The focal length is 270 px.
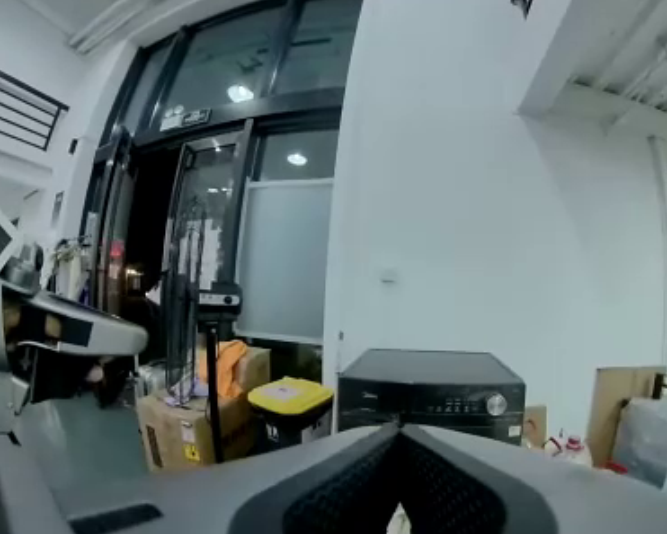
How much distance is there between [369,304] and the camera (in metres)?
1.53

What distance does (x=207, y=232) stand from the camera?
233.9 cm

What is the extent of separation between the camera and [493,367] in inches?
32.72

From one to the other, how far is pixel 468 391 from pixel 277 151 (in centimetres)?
230.5

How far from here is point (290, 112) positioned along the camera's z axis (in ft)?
6.99

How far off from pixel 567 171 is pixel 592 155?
0.836 feet

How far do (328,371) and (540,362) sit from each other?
126.0cm

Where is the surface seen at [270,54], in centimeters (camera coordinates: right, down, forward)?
(-71.8, -209.0, 242.8)

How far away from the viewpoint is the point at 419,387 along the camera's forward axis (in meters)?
0.72

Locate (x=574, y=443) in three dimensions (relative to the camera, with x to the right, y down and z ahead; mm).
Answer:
(1117, 854, 807)

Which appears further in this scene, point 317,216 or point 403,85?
point 317,216

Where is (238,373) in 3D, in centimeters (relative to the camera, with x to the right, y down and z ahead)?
(-59.1, 61.8, 157.8)

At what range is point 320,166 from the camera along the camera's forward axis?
215.7 cm

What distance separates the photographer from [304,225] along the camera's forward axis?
207.2 cm

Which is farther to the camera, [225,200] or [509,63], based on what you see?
[225,200]

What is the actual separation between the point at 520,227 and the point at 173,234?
9.086 ft

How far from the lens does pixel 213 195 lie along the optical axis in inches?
93.94

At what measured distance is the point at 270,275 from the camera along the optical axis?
2.13 m

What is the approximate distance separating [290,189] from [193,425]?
168.9 cm

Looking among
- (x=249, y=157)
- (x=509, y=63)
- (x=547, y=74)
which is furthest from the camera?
(x=249, y=157)

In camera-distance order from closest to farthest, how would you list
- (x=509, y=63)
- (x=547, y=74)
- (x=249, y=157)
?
1. (x=547, y=74)
2. (x=509, y=63)
3. (x=249, y=157)

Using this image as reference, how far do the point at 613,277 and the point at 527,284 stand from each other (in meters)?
0.60

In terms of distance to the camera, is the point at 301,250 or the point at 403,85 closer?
the point at 403,85
